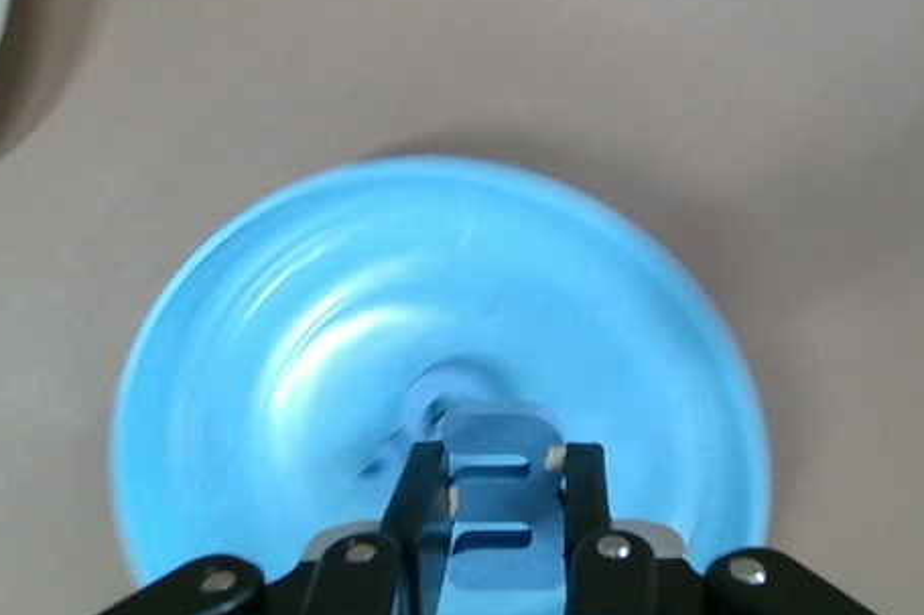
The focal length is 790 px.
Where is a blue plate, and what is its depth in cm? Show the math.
Location: (382, 272)
Endpoints: (125, 373), (740, 355)
Size in pixels = √((740 − 125)² + (373 − 355)²) = 615 px
Real size ≈ 18.4 cm
Distance from the camera = focal length × real size ÷ size in pixels = 790 × 18.4 ÷ 615 = 23.6 cm
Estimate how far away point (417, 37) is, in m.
0.24
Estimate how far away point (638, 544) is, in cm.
11.7
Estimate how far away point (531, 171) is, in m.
0.25
